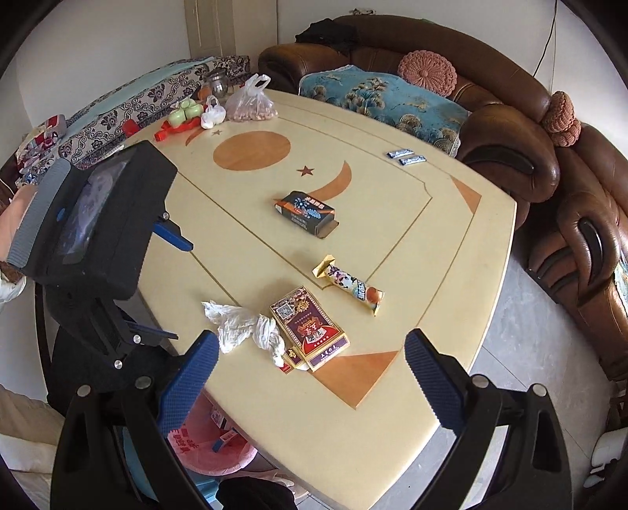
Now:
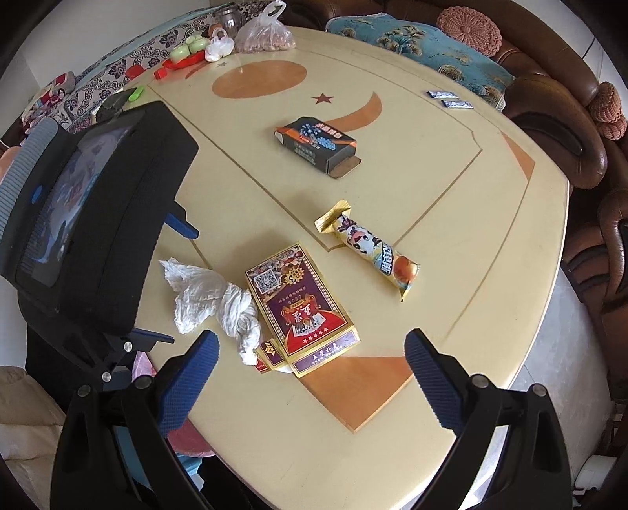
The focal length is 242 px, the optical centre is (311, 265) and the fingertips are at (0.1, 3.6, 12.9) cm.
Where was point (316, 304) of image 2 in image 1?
[319, 322]
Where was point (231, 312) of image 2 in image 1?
[264, 332]
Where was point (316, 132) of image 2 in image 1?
[305, 204]
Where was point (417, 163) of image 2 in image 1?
[379, 218]
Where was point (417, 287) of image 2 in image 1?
[383, 306]
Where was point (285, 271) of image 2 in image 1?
[297, 303]
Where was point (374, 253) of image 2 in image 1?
[353, 287]
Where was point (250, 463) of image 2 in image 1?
[282, 442]
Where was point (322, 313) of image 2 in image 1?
[324, 327]
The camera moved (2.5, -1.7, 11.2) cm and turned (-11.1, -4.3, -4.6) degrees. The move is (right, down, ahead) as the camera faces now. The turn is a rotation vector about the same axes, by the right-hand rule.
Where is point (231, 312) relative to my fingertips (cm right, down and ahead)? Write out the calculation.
Match in image 1: (264, 332)
Lens distortion: small
Corrected for the turn = (264, 332) rotated by (11.1, 4.3, 4.6) degrees = (281, 280)
Disparity in x = 281 - 231 = 50 px
Pixels from centre = 281 - 311 = -30 px
Depth = (focal length * move right - pixels from centre * move ahead) / disparity = (242 * 2.5 - (-30) * 11.2) / 50 = (605 - (-336)) / 50 = 941 / 50 = 18.8 cm
Right of the camera: about -6.5 cm
Down from the camera: about 3.8 cm
Offset = (right, down, depth) - fingertips = (-6.5, 3.8, 18.8) - (0.1, 3.6, 12.9) = (-6.6, 0.2, 5.9) cm
Between the fingers? no
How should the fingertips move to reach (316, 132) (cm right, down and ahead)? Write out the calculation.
Match in image 1: (305, 204)
Lens distortion: too large to triangulate
Estimated depth: about 25.7 cm
Right of the camera: about 0.6 cm
Down from the camera: about -15.9 cm
Offset = (right, down, depth) - fingertips = (0.6, -15.9, 25.7) - (0.1, 3.6, 12.9) = (0.5, -19.5, 12.8) cm
Between the fingers? no
